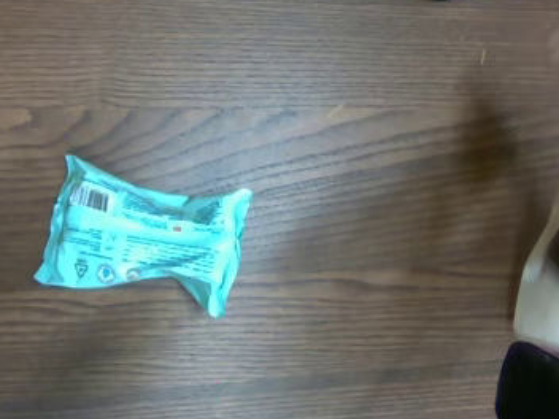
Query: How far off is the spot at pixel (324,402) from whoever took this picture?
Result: ~38.1 centimeters
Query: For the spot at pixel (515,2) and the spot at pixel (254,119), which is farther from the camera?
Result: the spot at pixel (515,2)
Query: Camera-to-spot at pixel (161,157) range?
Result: ~35.4 centimeters
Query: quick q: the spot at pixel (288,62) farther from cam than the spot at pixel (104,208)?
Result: yep
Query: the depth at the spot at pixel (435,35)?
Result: ~41.6 centimeters
